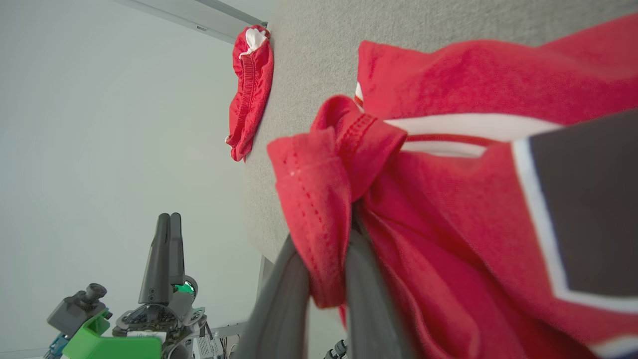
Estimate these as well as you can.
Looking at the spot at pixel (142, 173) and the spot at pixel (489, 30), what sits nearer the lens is the spot at pixel (489, 30).
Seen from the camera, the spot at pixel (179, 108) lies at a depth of 93.9 centimeters.
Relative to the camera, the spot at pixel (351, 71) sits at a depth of 22.4 centimeters.
